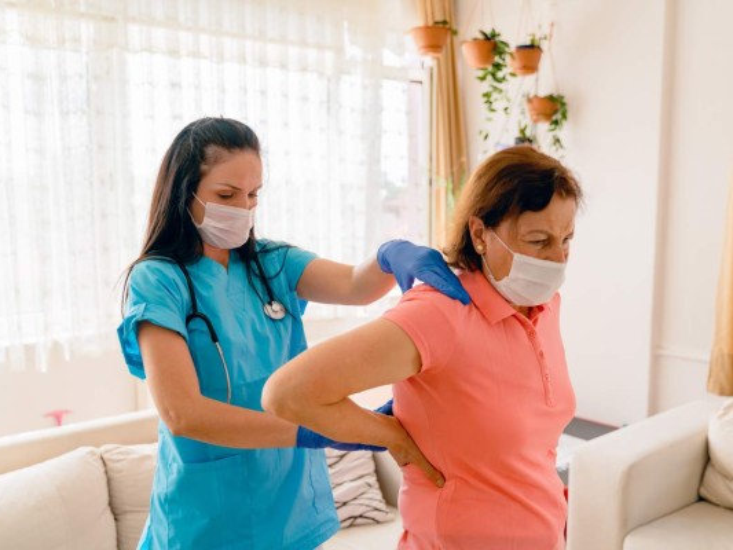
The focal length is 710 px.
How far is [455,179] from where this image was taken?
13.2 feet

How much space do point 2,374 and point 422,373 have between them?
2.31 m

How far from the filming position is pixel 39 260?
274 centimetres

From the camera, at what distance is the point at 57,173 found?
2.76m

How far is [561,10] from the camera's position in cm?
341

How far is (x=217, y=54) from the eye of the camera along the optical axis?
313 cm

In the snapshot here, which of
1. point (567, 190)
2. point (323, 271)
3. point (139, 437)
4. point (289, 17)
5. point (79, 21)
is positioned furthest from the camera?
point (289, 17)

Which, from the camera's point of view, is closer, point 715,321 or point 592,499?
point 592,499

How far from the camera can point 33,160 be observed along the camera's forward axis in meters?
2.70

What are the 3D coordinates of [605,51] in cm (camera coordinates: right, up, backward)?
(109, 102, -322)

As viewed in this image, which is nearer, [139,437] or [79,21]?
[139,437]

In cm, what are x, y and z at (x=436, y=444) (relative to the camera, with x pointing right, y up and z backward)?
(11, -26, -107)

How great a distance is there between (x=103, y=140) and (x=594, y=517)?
2.30m

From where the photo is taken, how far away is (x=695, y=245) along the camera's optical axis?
2992 mm

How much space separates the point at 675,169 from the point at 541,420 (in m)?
2.31

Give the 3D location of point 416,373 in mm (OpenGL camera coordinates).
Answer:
(71, -141, -1013)

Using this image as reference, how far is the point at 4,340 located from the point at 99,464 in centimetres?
98

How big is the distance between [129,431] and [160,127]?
54.3 inches

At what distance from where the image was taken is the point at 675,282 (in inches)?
121

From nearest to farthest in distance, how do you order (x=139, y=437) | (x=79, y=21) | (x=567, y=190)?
(x=567, y=190)
(x=139, y=437)
(x=79, y=21)

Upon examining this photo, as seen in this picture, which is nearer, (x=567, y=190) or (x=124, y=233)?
(x=567, y=190)

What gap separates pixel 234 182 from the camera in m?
1.30

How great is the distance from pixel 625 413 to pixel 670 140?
1.25 meters
